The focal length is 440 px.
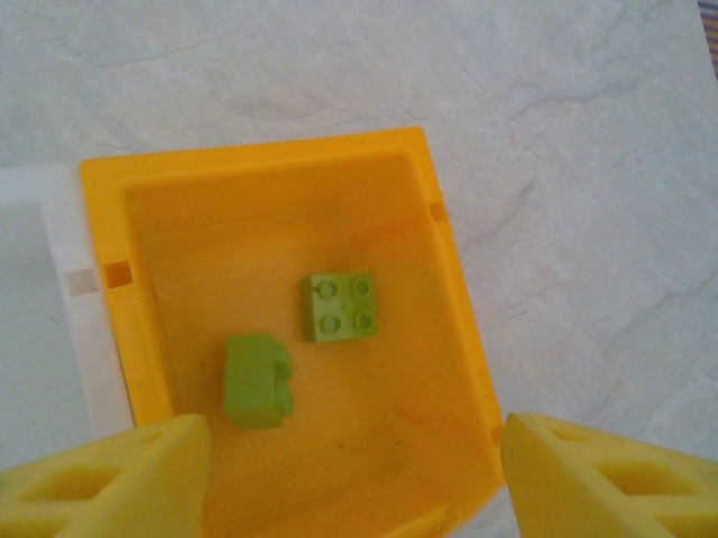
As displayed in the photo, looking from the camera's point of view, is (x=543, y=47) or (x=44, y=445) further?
(x=543, y=47)

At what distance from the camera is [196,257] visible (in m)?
0.203

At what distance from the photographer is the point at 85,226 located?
0.124 metres

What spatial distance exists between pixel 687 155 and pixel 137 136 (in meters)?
0.407

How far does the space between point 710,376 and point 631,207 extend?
0.146 meters

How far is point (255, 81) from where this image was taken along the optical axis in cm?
22.9

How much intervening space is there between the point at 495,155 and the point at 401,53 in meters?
0.087

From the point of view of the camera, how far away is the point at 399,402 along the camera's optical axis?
224mm

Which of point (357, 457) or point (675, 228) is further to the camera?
point (675, 228)

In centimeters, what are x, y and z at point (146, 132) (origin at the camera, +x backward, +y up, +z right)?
(-20.6, 6.5, -9.7)

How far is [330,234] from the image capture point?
8.93 inches

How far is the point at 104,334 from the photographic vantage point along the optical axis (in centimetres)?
12.3

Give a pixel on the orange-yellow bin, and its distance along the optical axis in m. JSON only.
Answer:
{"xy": [454, 290], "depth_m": 0.167}

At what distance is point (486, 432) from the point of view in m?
0.165

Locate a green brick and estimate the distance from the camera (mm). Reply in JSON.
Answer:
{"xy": [341, 306], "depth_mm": 207}

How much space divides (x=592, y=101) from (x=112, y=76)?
316mm

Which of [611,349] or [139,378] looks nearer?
[139,378]

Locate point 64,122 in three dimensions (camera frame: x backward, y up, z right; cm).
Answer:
(-19.4, 6.6, -12.8)

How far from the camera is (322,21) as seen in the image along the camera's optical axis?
24.8cm
